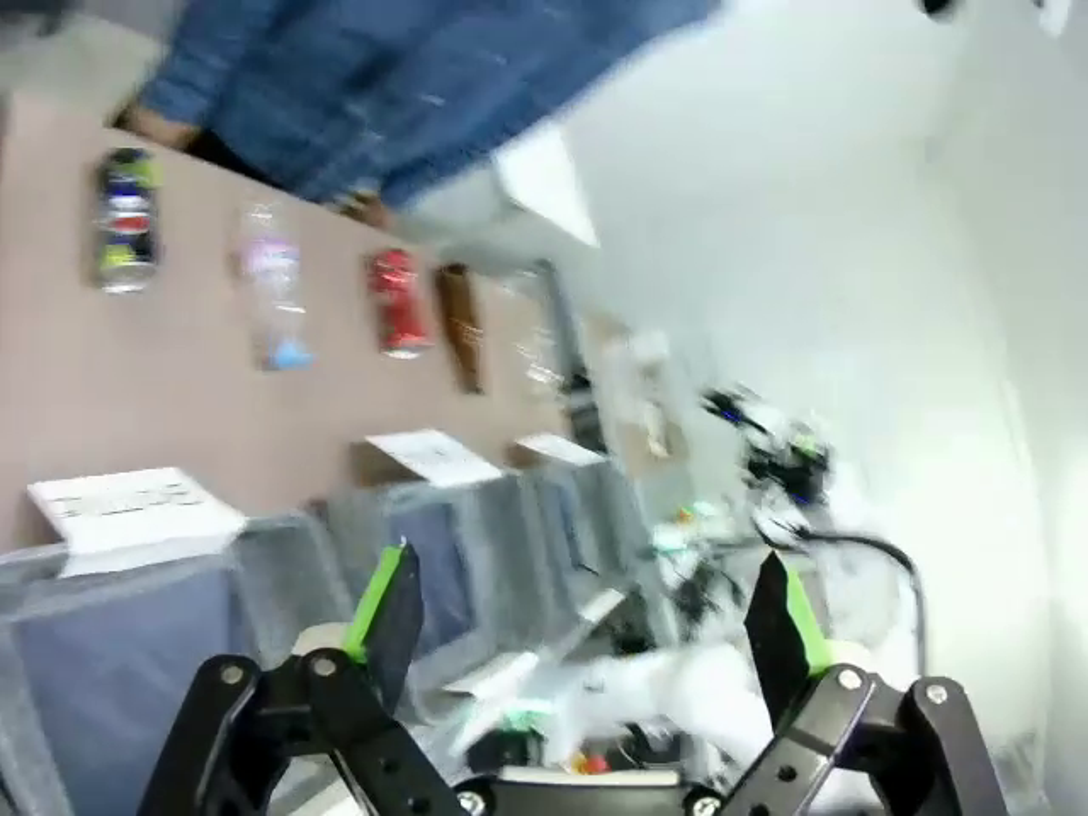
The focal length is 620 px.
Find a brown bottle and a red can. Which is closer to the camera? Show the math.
Brown bottle: pixel (451, 279), depth ~ 89.2 cm
Red can: pixel (395, 289), depth ~ 73.0 cm
Compare the depths: 73.0 < 89.2
Answer: red can
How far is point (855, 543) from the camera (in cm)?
93.0
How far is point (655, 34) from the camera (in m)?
0.62
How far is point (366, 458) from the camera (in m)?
0.66
